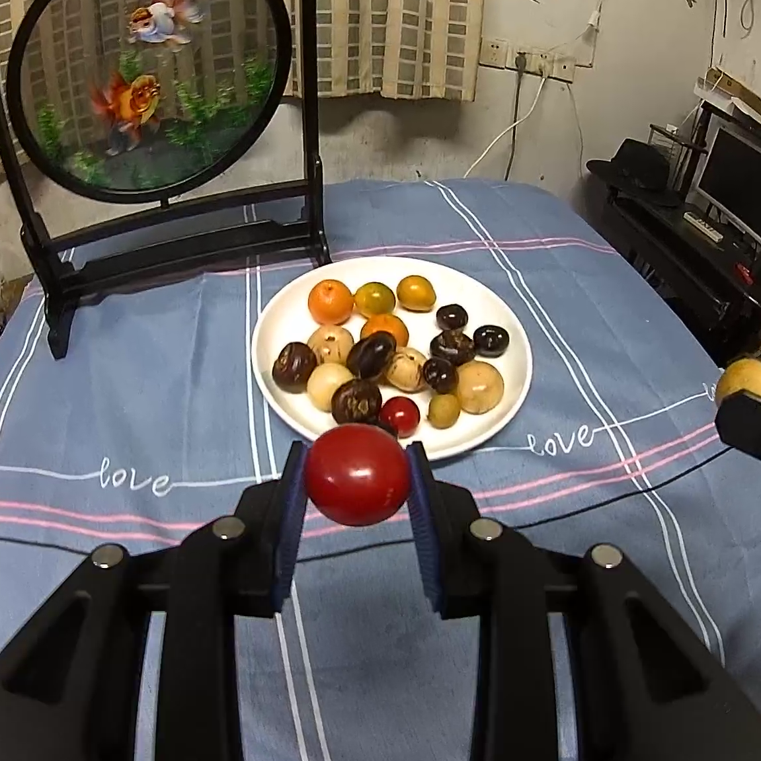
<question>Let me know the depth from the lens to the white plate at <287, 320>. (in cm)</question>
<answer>40.1cm</answer>
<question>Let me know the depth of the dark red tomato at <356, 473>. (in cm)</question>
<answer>10.1cm</answer>
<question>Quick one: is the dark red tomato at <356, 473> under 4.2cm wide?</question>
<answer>yes</answer>
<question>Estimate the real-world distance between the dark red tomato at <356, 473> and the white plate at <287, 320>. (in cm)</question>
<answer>31.3cm</answer>
